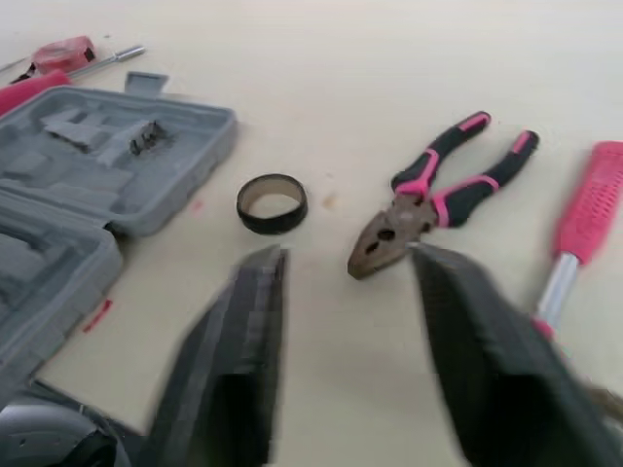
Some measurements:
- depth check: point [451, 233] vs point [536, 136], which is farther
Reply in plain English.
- Point [536, 136] lies farther out.
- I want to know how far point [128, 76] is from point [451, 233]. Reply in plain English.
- That's roughly 286 millimeters.
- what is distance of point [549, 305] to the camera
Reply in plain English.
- Somewhere near 166 millimeters.
